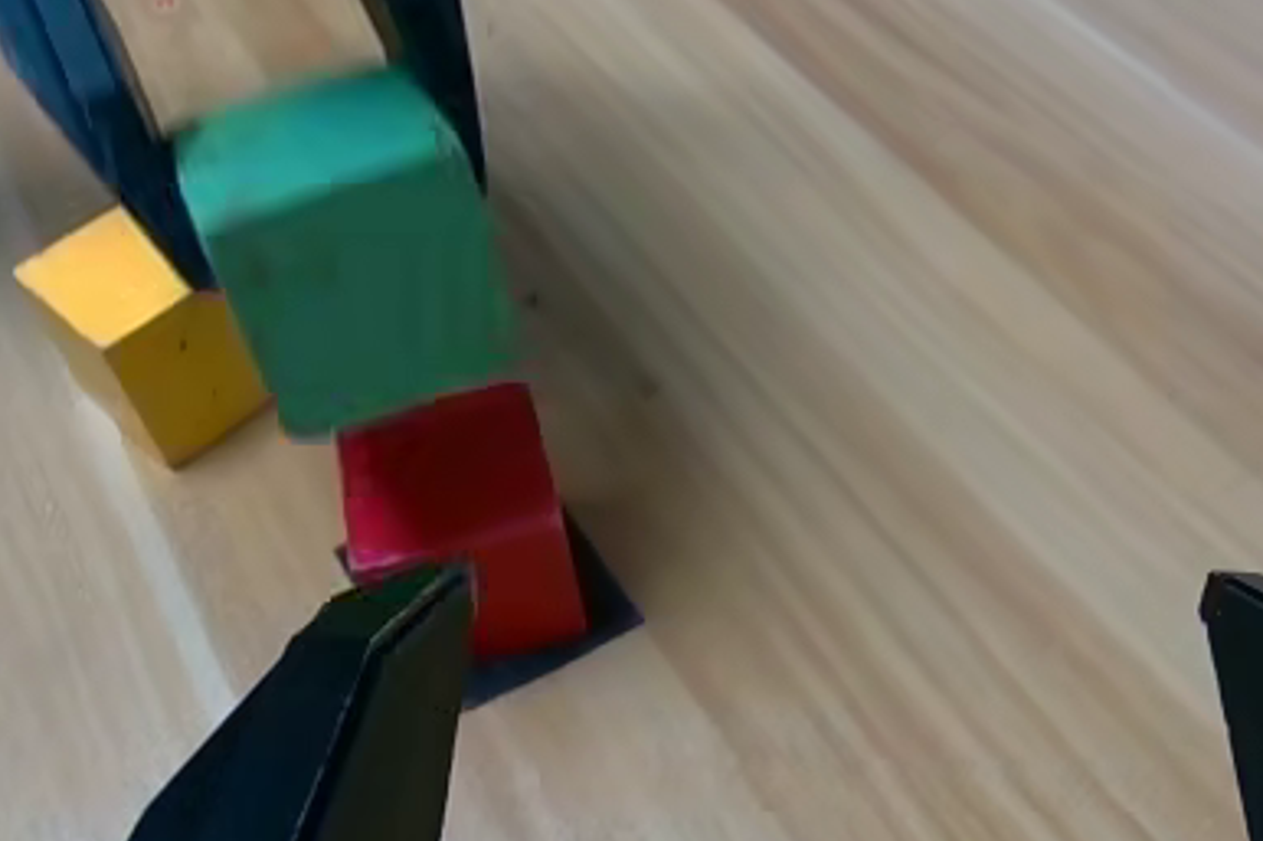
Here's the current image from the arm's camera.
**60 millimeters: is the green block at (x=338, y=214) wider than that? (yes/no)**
No.

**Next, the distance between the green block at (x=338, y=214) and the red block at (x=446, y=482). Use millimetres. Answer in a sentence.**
The distance from the green block at (x=338, y=214) to the red block at (x=446, y=482) is 66 millimeters.

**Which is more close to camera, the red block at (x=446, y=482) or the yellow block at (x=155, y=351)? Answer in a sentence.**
In this photo, of the red block at (x=446, y=482) and the yellow block at (x=155, y=351), the one closer to the camera is the red block.

